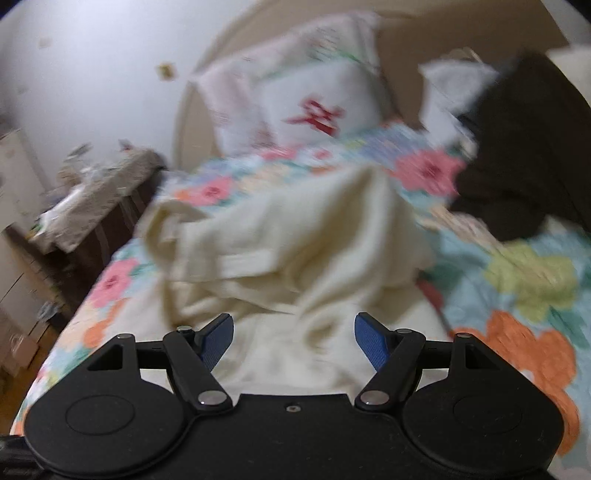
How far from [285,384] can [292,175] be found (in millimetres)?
500

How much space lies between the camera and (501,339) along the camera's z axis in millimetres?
204

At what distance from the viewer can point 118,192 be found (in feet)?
3.686

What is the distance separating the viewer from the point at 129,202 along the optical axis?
46.90 inches

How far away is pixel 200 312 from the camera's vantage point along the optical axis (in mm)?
353

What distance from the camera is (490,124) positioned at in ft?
1.062

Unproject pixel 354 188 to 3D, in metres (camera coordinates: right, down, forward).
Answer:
(0.054, -0.057, 0.222)

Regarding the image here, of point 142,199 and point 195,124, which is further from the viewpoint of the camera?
point 142,199

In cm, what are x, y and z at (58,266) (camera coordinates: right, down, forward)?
(-143.2, 5.9, 125.4)

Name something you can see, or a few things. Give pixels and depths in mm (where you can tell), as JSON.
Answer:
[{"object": "white cloth", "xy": [451, 85], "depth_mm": 479}, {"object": "lace-covered side table", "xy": [92, 192]}, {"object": "dark brown garment", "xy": [517, 166], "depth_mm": 286}]

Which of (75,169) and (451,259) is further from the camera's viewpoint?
(75,169)

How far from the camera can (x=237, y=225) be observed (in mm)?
294

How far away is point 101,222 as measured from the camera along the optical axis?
3.413ft

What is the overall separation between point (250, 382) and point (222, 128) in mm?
887

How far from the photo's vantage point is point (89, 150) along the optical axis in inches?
46.77

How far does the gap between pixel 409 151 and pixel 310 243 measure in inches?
17.75

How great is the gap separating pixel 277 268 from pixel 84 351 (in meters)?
0.436

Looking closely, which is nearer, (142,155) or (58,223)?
(58,223)
